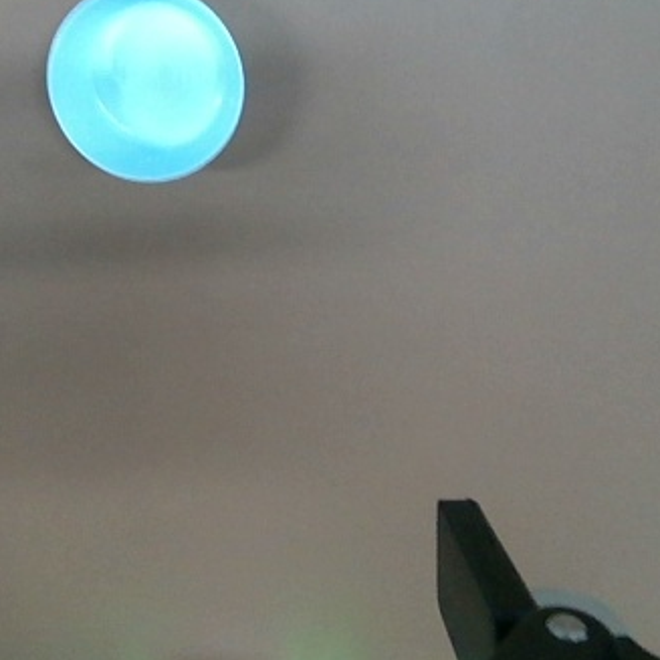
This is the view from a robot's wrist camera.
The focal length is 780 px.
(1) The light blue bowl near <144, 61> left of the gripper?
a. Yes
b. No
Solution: a.
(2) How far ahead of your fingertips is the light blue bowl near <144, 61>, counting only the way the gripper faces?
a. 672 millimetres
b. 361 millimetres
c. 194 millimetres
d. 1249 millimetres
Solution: b.
